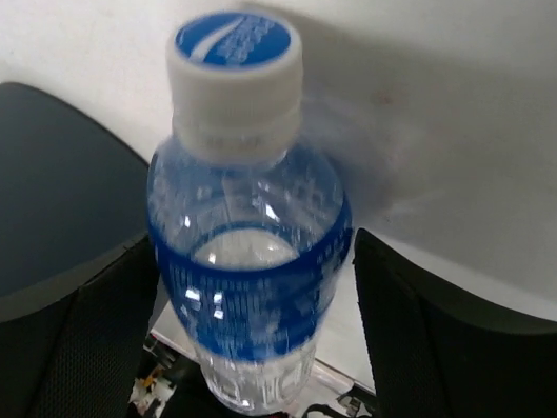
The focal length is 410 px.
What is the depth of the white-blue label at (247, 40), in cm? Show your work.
Real size ≈ 2.7 cm
Edges: (175, 40), (291, 40)
Size in the image = 291 - 175 = 116 px
Depth = focal length * real size / size in the image = 410 * 2.7 / 116 = 9.5 cm
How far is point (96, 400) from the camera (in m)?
0.094
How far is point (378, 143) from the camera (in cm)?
11.9
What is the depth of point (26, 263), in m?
0.166
